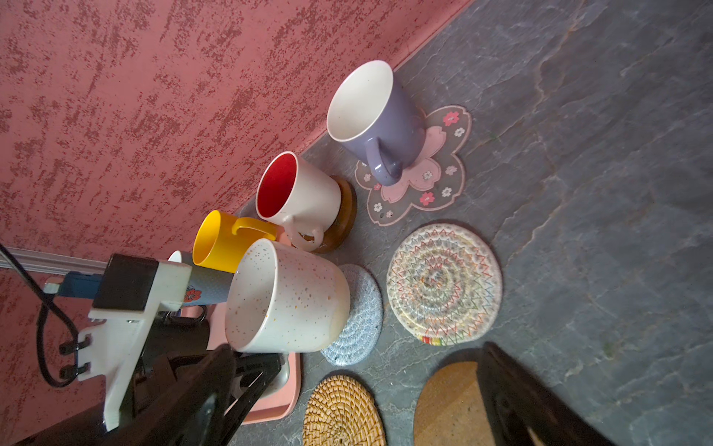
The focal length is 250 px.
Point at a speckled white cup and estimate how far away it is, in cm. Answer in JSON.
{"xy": [286, 297], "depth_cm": 19.4}
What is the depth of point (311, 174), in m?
0.300
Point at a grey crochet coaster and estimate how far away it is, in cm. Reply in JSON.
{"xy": [360, 320], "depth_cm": 27.5}
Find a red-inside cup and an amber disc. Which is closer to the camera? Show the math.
Red-inside cup: at (299, 197), depth ≈ 28.6 cm
Amber disc: at (341, 224), depth ≈ 33.0 cm
Compare the depths: 28.6 < 33.0
Closer to the camera: red-inside cup
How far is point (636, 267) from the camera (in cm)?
16.3
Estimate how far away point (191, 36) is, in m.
0.321
